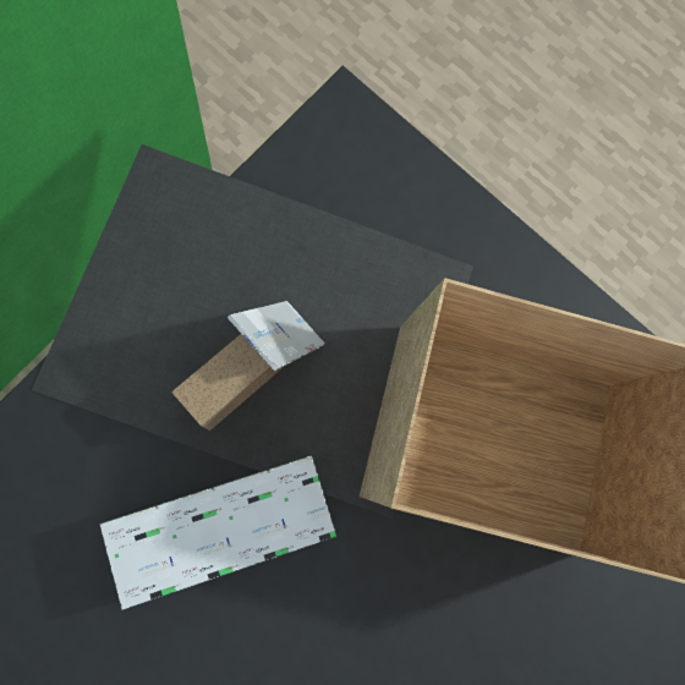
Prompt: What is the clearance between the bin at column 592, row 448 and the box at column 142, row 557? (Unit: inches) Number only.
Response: 1.6

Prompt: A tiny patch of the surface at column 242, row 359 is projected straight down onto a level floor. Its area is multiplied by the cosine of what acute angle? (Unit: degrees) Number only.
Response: 0

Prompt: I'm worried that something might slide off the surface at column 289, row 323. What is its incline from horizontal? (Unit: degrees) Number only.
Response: 63

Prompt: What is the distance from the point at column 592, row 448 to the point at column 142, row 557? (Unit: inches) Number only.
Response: 20.0

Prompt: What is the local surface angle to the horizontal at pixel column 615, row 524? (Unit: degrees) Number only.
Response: 90

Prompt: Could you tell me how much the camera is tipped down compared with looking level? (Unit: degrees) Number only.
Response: 78

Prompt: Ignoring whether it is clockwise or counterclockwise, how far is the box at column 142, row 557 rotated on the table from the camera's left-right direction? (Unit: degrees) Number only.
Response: 18

